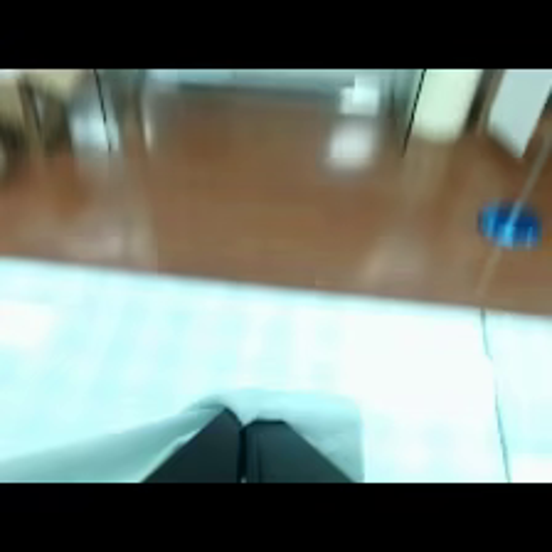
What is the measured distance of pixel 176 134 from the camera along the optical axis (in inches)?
48.79

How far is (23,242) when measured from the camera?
997 mm

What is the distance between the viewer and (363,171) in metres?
1.162

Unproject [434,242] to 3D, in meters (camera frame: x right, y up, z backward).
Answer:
(0.352, 0.115, -1.018)

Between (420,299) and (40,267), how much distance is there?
63.6 centimetres

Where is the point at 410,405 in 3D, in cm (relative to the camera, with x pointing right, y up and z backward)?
(23.8, -13.8, -78.9)

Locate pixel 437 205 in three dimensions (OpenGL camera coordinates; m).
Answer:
(0.381, 0.195, -1.090)

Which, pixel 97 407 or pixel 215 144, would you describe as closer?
pixel 97 407

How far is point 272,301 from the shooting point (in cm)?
91.7

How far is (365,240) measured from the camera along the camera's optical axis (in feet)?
3.348

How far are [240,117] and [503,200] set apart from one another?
593mm

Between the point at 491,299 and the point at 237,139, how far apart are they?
62.5cm

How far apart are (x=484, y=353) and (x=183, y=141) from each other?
2.455 feet

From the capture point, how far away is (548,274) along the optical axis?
96.9 centimetres

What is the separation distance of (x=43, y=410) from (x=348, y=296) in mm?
499

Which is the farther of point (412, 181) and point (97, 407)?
point (412, 181)

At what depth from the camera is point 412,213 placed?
1.073 m

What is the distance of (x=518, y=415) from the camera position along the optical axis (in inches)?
30.88

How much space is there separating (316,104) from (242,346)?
29.40 inches

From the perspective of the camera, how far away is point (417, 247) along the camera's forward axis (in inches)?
39.73
